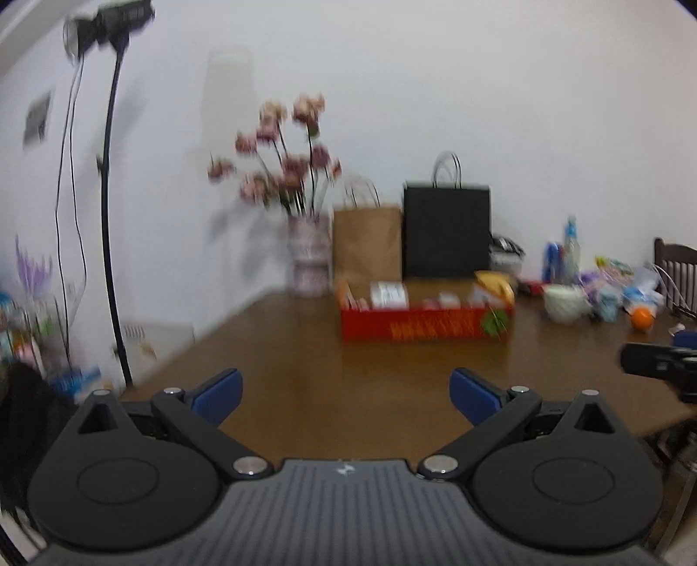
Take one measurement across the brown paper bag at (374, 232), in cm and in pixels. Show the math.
Physical span: about 21.0 cm
Opposite edges: (333, 232), (401, 232)
Span in pixels = 401 - 333 = 68 px
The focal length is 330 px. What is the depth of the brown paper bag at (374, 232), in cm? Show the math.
Depth = focal length * physical span / span in pixels = 330 * 21.0 / 68 = 101.9 cm
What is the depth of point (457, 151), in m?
0.94
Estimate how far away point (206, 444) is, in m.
0.07
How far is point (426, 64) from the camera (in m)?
0.88
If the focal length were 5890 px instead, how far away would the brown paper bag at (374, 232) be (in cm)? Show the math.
Depth = focal length * physical span / span in pixels = 5890 * 21.0 / 68 = 1819.0 cm
